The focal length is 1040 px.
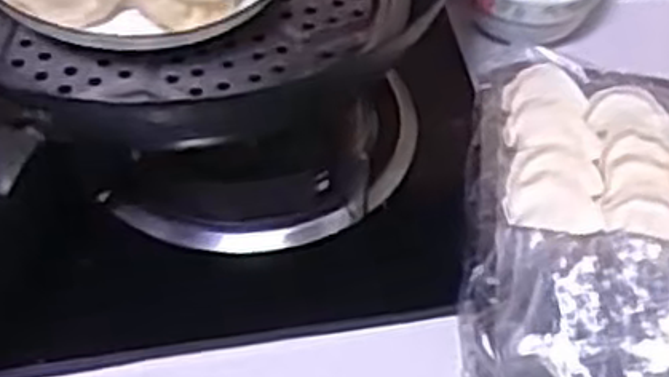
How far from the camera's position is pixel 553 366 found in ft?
1.789

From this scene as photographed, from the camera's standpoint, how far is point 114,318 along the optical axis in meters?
0.574

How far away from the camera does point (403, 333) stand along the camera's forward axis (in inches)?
22.64

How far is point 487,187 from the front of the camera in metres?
0.614

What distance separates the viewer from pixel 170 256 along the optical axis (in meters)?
0.604

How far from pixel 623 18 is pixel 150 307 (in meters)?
0.420

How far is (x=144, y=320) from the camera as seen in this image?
22.61 inches

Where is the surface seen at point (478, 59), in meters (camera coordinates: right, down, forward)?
(0.095, -0.084, 0.687)

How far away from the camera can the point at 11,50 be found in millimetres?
574

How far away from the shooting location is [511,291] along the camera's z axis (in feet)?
1.838

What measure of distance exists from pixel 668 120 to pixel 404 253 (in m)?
0.199

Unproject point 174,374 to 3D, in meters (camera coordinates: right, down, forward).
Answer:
(-0.084, 0.099, 0.561)

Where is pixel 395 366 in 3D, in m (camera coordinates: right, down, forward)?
(0.033, 0.097, 0.563)

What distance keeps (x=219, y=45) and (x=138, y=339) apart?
162 millimetres

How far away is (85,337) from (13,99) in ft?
0.475

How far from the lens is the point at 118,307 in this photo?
1.904ft

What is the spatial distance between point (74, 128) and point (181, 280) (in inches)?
5.30
